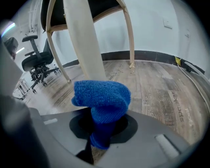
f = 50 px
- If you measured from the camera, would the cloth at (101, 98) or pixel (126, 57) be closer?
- the cloth at (101, 98)
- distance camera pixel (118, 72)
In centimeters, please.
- 27.3cm
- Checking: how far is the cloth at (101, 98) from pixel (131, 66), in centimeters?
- 31.4cm
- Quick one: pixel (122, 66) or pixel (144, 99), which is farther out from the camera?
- pixel (122, 66)
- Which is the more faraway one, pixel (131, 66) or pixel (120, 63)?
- pixel (120, 63)
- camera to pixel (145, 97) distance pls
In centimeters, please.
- 12.0cm
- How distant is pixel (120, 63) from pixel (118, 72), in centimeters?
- 16.8cm
